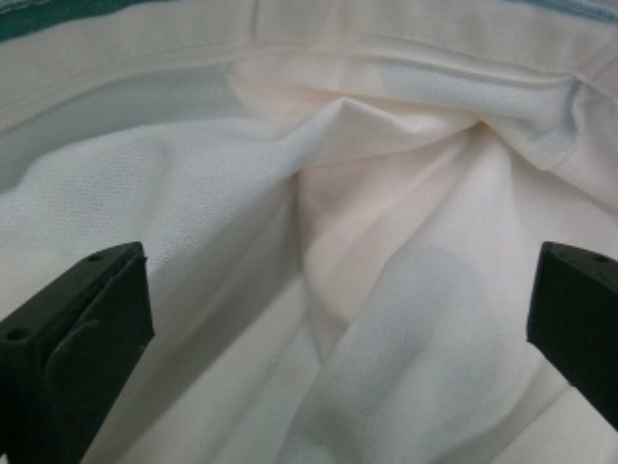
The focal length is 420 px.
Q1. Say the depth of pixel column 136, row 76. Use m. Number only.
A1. 0.129

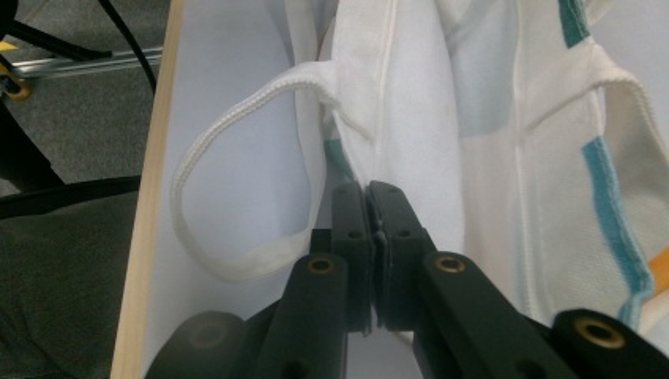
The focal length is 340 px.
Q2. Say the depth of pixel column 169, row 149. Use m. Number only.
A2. 0.264

